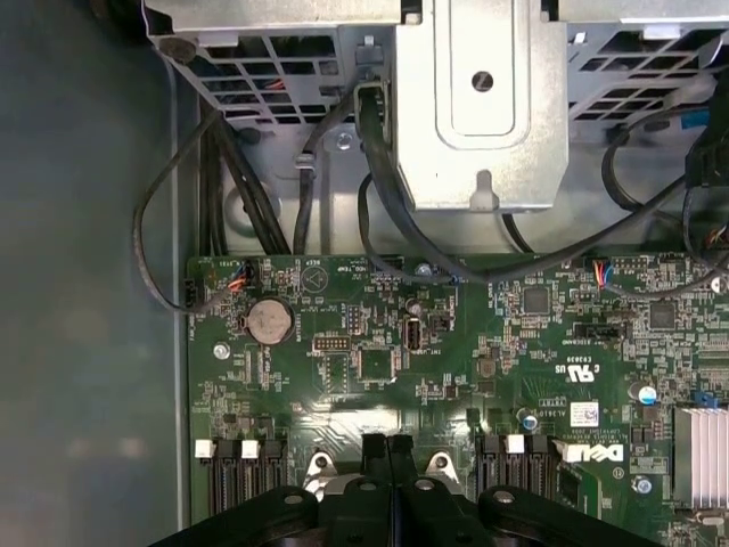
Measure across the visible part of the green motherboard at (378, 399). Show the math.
Actual span: about 24.2 cm
Edges: (189, 397), (720, 403)
Apparent span = sqrt((720 - 189)^2 + (403 - 397)^2) = 531 px
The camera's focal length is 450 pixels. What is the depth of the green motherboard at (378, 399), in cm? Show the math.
Distance = focal length * actual span / apparent span = 450 * 24.2 / 531 = 20.5 cm
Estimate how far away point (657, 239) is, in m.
0.218
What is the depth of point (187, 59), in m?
0.145
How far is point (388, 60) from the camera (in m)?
0.140
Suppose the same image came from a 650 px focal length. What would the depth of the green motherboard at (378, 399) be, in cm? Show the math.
Distance = focal length * actual span / apparent span = 650 * 24.2 / 531 = 29.6 cm
